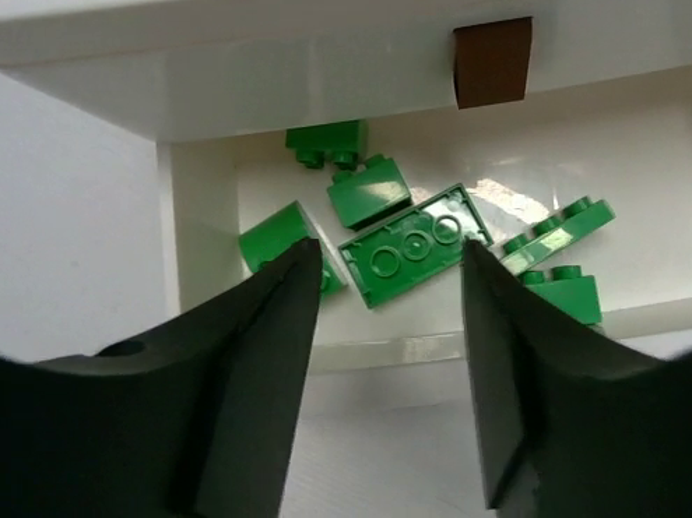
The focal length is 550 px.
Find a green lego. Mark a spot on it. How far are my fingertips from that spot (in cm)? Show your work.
Where the fingertips would meet: pixel (390, 252), depth ≈ 14.9 cm
Green lego: pixel (400, 253), depth ≈ 24.6 cm
Ahead = object depth - fingertip depth = 24.6 - 14.9 = 9.7 cm
Right of the fingertips ≈ 0.0 cm
Down from the fingertips ≈ 1.1 cm
Distance = √(ahead² + right² + down²) = √(9.7² + 0.0² + 1.1²) = 9.8 cm
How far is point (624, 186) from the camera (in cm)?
26.3
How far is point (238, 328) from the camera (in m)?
0.09
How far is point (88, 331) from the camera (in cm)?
34.3
